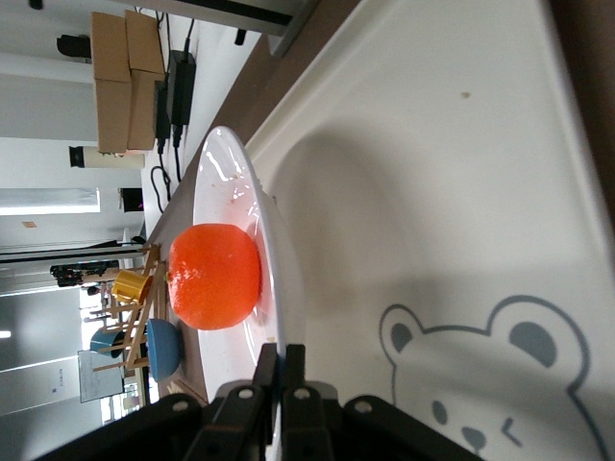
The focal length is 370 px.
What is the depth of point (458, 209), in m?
0.156
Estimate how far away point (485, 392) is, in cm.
14.8
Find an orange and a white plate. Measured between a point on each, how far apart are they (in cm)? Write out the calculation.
Orange: at (214, 263), depth ≈ 23.1 cm
White plate: at (229, 196), depth ≈ 27.3 cm
Offset in the image plane ≈ 4.6 cm
Depth offset = 27.3 - 23.1 = 4.2 cm
Straight-line distance = √(offset in the image plane² + depth offset²) = √(4.6² + 4.2²) = 6.2 cm
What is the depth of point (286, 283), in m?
0.159
